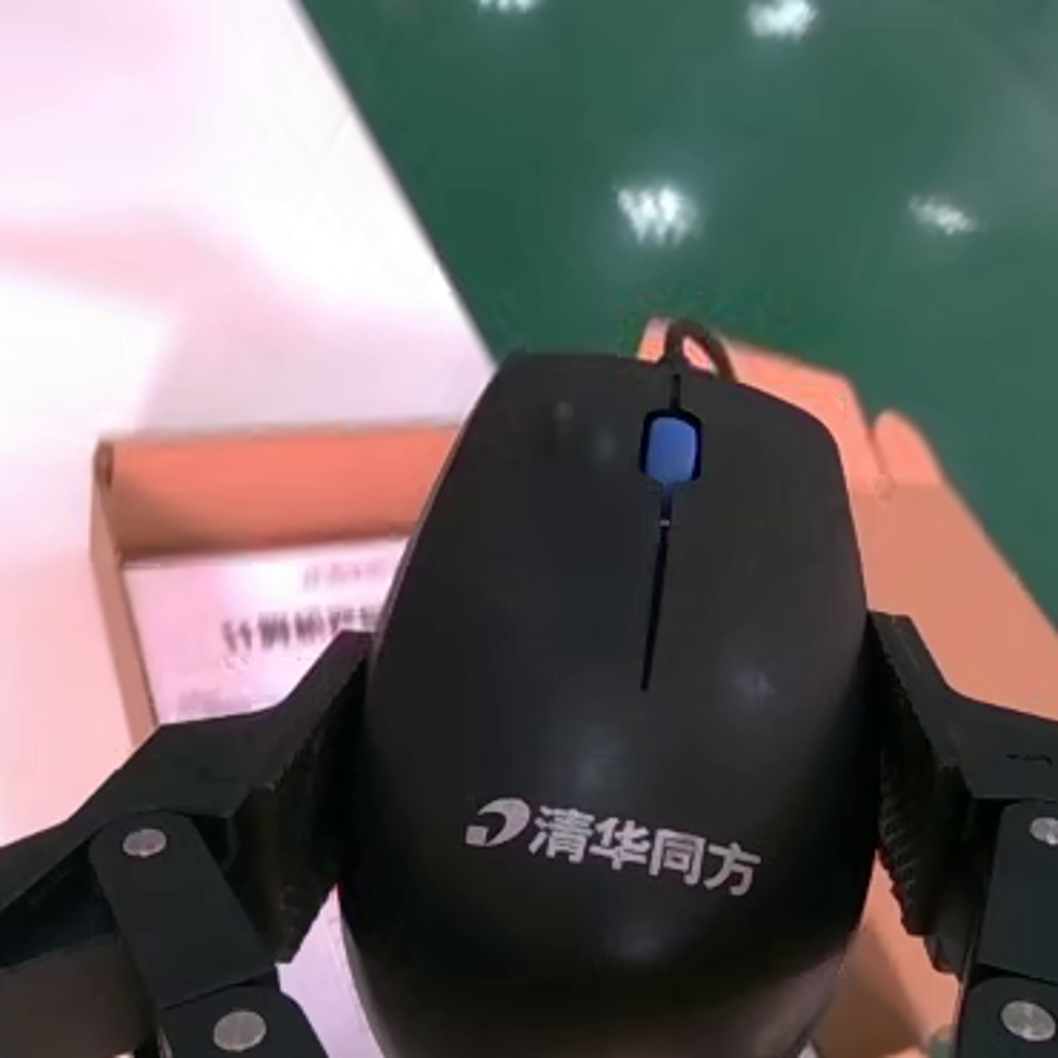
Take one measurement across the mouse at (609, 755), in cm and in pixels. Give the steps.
Actual size: about 6.0 cm
Edges: (350, 750), (878, 762)
Size in pixels = sqrt((878 - 350)^2 + (762 - 750)^2) = 528 px
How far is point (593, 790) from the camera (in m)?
0.124
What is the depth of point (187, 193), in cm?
55.3
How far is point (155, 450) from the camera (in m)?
0.379
